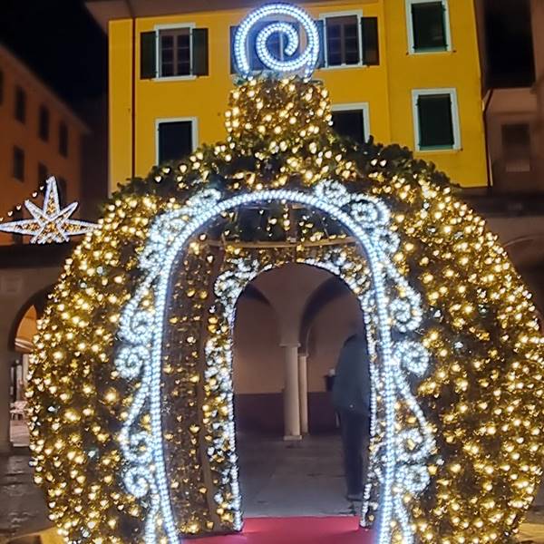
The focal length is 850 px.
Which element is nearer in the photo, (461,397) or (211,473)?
(461,397)

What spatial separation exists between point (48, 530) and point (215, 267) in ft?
7.72

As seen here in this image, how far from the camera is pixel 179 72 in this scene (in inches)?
759

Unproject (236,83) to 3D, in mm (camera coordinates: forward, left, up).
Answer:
(5613, 236, 1238)

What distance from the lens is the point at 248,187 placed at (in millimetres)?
4684

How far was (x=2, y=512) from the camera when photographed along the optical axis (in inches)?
326

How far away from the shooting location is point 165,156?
62.0 feet

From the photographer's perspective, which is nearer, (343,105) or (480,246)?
(480,246)

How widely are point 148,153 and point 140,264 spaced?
1462cm

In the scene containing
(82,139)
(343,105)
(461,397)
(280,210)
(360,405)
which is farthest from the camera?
(82,139)

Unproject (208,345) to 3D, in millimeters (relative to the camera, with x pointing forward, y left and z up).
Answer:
(6570, 485, -569)

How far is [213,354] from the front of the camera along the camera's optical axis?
21.6ft

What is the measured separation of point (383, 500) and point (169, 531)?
43.1 inches

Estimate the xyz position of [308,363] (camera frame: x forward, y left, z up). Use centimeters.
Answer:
(1866, -80, -199)

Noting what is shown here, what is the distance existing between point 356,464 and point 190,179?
424 cm

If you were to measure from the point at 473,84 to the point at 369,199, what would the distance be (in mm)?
14955

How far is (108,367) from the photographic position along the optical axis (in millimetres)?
4527

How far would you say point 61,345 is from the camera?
4605 mm

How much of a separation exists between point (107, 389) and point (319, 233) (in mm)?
2438

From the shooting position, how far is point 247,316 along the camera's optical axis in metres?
18.9

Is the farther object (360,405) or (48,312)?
(360,405)

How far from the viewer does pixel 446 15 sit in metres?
19.1

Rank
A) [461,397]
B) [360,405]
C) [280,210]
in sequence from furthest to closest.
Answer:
[360,405] > [280,210] > [461,397]
